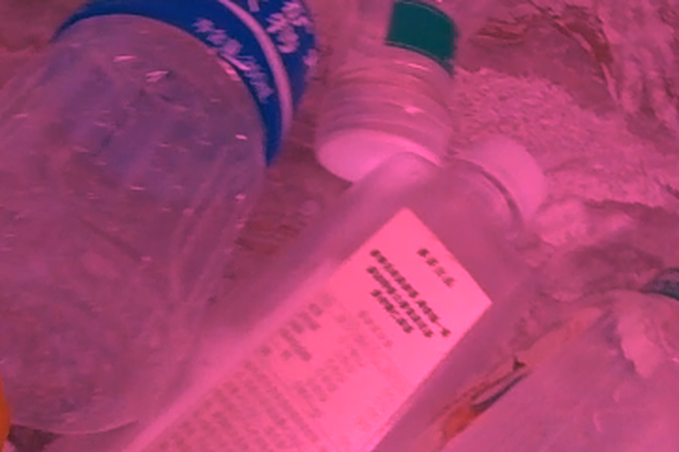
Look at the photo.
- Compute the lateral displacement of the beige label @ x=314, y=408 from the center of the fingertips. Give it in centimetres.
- Left: 1.2 cm
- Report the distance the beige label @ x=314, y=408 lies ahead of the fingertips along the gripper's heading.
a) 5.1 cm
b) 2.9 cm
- a) 5.1 cm
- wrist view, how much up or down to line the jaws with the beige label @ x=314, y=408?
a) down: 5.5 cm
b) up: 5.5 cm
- a) down: 5.5 cm
